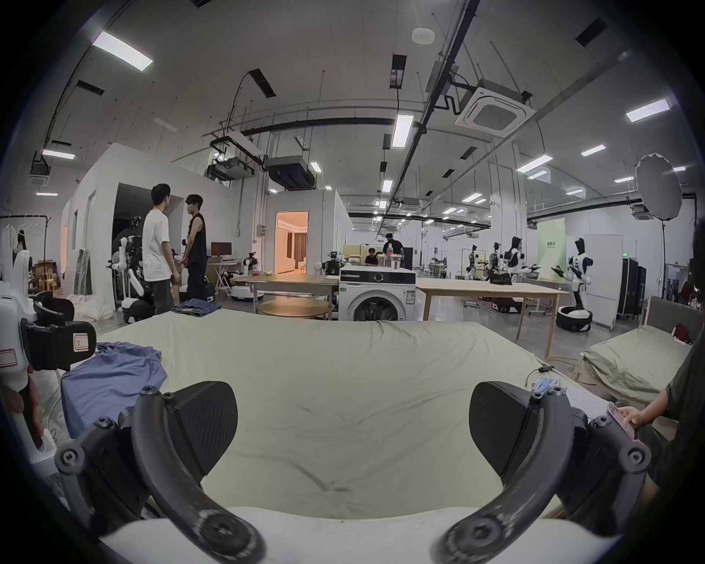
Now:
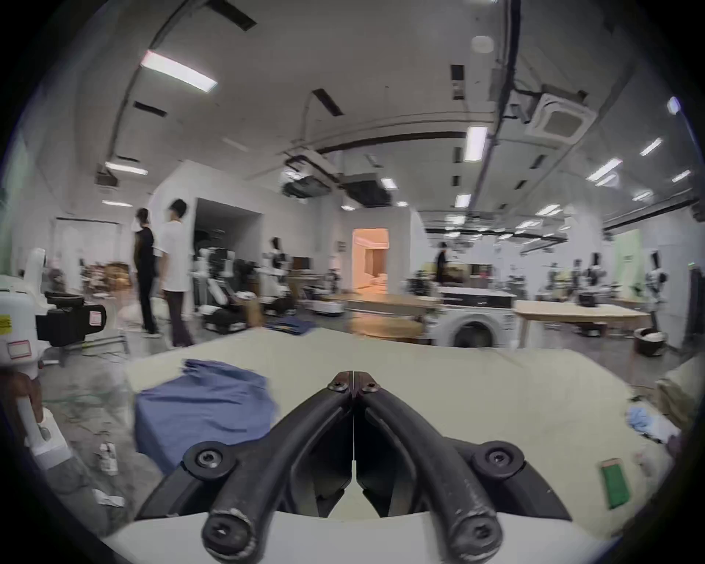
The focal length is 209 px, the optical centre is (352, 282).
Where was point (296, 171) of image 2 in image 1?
[221, 153]
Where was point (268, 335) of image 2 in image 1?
[172, 318]
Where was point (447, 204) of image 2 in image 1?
[373, 189]
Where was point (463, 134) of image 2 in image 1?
[392, 121]
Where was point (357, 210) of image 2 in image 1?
[280, 193]
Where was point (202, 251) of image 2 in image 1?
[122, 240]
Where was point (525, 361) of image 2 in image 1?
[415, 332]
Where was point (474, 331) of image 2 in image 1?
[379, 307]
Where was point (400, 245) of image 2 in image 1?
[320, 229]
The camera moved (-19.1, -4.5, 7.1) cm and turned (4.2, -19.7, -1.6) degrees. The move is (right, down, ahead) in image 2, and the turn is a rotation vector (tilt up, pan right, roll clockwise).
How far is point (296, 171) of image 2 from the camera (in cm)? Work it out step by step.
Same point in image 1: (221, 153)
Lens distortion: too large to triangulate
Depth by eye ≈ 527.1 cm
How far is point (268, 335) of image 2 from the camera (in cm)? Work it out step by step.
Same point in image 1: (172, 318)
Lens distortion: too large to triangulate
Depth by eye ≈ 108.9 cm
